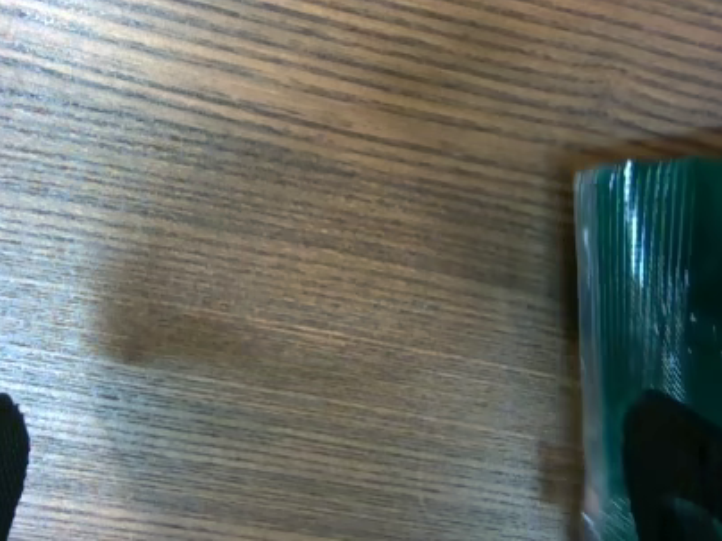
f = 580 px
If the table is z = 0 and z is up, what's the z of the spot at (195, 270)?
0 mm
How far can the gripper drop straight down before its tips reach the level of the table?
25 mm
